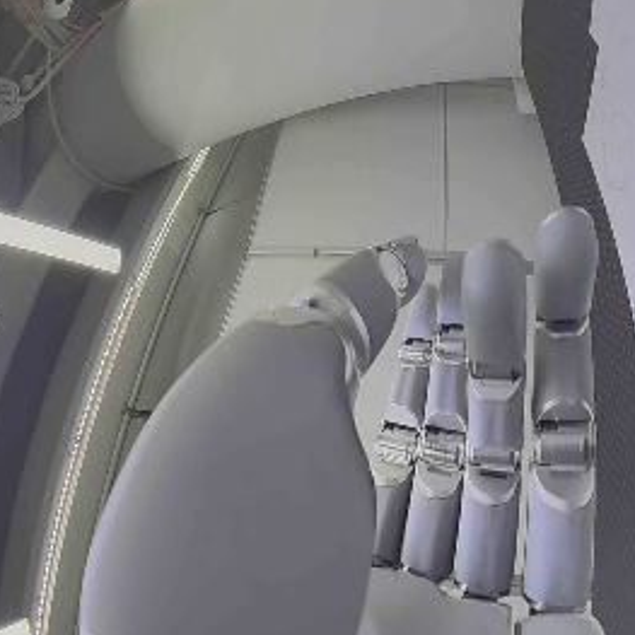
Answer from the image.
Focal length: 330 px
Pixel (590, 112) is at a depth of 12 in.
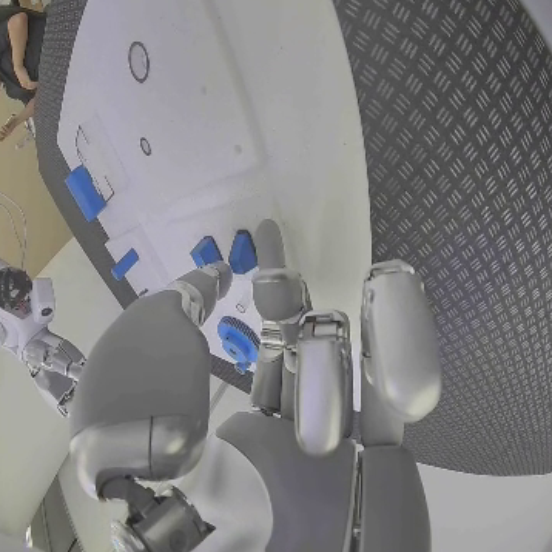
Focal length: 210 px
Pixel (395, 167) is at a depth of 3 in.
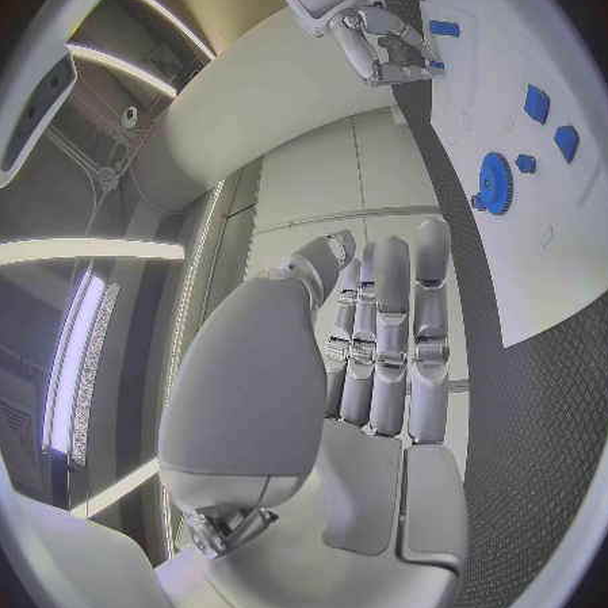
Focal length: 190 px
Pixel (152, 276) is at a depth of 53 in.
